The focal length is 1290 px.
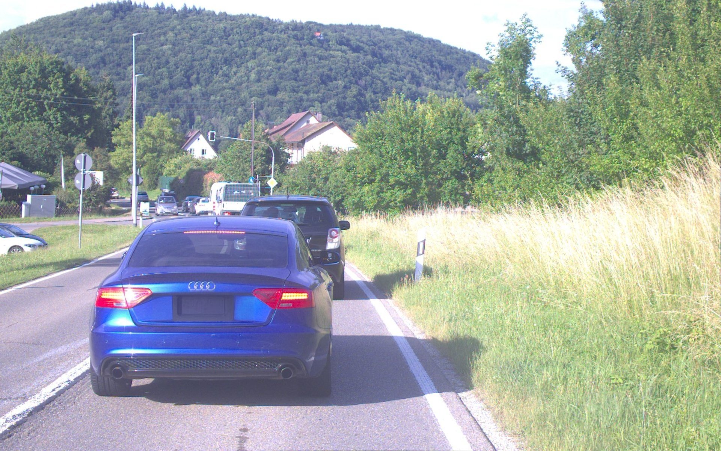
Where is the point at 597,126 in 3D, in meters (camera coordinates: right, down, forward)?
(5.39, -2.10, 28.98)

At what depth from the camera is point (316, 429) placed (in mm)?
8625

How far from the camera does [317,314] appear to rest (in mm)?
9044

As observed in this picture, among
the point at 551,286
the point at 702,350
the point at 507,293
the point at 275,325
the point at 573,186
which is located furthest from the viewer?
the point at 573,186

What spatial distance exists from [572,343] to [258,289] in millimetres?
3951

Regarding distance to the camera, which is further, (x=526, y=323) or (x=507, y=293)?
(x=507, y=293)

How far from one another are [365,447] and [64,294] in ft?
44.0

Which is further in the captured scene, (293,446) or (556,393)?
(556,393)

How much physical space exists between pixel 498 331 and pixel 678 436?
234 inches

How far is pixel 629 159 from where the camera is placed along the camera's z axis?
27683mm

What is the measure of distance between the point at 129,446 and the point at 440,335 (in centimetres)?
678

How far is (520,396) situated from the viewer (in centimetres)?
956

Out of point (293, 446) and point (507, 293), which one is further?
point (507, 293)

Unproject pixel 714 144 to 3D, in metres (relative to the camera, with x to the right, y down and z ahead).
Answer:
(6.20, -1.32, 22.34)

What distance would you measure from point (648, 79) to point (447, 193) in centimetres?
3601

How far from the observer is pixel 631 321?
519 inches

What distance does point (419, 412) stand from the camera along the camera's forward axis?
30.3 feet

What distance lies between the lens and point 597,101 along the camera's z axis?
2834 centimetres

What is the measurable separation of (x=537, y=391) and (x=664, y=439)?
2495 millimetres

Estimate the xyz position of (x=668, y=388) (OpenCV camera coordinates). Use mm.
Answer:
(2239, 1200, 9275)

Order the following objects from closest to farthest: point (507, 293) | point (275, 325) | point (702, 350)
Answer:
point (275, 325)
point (702, 350)
point (507, 293)

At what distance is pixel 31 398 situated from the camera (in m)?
9.78

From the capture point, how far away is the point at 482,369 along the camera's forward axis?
11235mm
